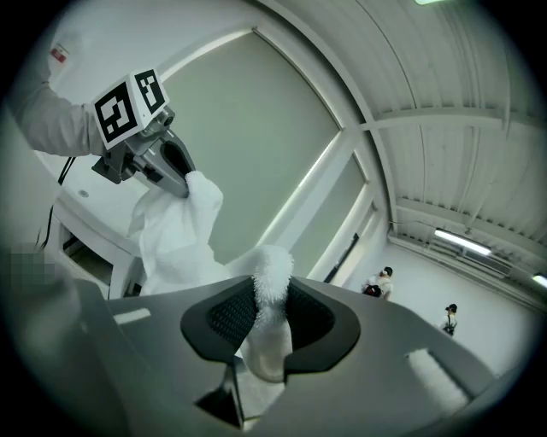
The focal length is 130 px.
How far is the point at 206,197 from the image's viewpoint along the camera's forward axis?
0.174 metres

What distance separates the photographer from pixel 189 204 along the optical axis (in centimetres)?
16.9

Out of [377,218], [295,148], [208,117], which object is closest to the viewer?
[208,117]

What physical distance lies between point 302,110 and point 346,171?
0.941m

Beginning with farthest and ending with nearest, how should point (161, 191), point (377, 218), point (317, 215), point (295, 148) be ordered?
point (377, 218) → point (317, 215) → point (295, 148) → point (161, 191)

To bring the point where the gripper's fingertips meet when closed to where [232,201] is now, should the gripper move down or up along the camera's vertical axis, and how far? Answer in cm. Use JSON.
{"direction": "up", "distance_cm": 14.1}

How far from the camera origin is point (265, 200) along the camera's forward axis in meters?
1.134

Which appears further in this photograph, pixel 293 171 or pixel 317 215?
pixel 317 215

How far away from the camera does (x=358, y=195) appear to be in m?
1.804

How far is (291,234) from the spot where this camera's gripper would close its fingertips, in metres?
1.064

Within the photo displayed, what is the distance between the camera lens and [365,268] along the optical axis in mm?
2364

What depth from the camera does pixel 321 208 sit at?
147.1cm

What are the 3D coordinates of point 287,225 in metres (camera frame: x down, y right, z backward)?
(0.113, 0.101, -1.114)

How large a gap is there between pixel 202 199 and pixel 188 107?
100.9cm

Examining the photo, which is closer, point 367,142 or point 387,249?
point 367,142

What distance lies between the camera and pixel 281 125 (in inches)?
39.57

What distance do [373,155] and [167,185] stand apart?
2.149 m

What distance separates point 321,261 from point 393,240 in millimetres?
2429

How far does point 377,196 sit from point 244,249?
2298mm

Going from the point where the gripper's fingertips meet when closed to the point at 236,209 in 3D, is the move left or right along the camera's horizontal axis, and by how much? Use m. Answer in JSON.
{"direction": "left", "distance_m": 0.321}

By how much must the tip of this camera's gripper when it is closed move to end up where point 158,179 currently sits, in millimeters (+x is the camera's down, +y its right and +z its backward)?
(-98, -152, -28)

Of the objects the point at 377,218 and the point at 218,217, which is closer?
the point at 218,217

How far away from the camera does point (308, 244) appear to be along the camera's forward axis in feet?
5.034

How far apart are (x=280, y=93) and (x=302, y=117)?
0.309m

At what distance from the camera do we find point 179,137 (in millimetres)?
689

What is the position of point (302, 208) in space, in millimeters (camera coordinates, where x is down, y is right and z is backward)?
(-37, 234, -1139)

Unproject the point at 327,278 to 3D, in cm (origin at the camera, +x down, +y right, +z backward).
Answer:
(126.6, 99.0, -220.9)
